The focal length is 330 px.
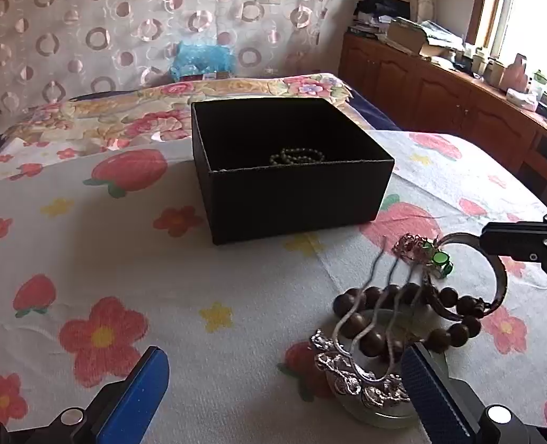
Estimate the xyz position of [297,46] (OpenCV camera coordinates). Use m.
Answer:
(0.148, -1.179, 1.949)

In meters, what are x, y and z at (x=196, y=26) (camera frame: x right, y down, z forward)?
(-0.474, -1.221, 1.715)

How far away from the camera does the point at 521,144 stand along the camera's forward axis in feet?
3.401

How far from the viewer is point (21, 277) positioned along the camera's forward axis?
0.583ft

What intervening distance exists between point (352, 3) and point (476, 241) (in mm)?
2323

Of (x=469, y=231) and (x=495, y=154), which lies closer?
(x=469, y=231)

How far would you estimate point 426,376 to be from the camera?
0.276 ft

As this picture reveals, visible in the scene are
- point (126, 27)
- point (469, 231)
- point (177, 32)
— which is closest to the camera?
point (469, 231)

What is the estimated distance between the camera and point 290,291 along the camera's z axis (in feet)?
0.630

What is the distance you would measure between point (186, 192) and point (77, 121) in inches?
41.76

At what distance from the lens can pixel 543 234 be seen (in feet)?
0.468

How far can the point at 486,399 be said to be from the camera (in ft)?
0.450

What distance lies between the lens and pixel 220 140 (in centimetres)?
28.9

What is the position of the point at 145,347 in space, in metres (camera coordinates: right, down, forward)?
(-0.069, 0.065, 0.154)

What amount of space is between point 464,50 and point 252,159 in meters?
1.847

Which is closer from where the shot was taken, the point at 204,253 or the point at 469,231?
the point at 204,253

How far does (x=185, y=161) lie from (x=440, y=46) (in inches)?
69.14

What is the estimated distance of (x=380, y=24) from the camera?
5.769 ft

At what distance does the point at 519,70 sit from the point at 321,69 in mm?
1349

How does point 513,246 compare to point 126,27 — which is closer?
point 513,246

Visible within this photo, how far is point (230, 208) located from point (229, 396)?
10.9 cm

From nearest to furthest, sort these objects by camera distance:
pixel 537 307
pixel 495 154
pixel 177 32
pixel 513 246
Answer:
pixel 513 246, pixel 537 307, pixel 495 154, pixel 177 32

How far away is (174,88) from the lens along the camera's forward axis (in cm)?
124.2
